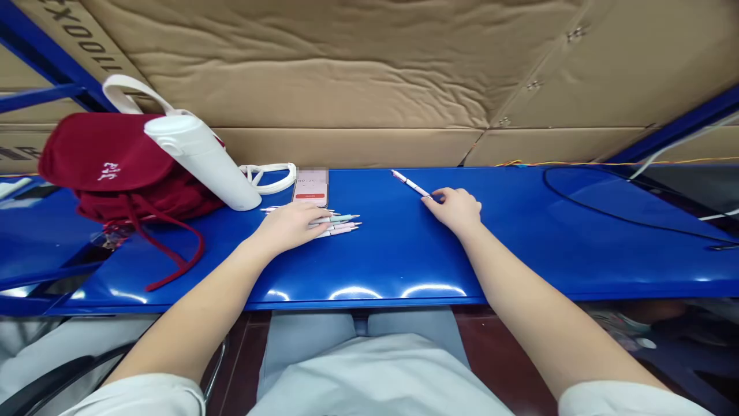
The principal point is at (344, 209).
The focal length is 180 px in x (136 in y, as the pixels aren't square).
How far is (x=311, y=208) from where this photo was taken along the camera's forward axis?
0.298m

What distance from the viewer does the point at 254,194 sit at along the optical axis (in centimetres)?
38.3

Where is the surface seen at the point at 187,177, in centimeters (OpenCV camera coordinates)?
(-26.5, -7.1, 30.6)

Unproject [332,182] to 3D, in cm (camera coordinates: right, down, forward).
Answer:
(-3.2, -8.7, 45.0)

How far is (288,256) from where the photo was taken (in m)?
0.301

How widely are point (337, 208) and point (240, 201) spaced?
0.625 ft

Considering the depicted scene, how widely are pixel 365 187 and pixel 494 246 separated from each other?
0.900 feet

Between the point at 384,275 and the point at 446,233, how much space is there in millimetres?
160

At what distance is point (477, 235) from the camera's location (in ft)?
0.949

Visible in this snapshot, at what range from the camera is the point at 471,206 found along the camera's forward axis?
1.069 feet

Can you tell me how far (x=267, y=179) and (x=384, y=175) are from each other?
308mm

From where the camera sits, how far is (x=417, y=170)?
49.9 cm

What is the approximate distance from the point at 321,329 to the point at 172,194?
17.94 inches

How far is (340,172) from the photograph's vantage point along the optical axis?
1.542 feet

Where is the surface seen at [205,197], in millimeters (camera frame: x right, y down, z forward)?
(-263, -29, 343)

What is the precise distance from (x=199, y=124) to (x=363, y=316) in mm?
647

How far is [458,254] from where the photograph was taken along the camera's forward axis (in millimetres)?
311

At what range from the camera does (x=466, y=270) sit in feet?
0.957
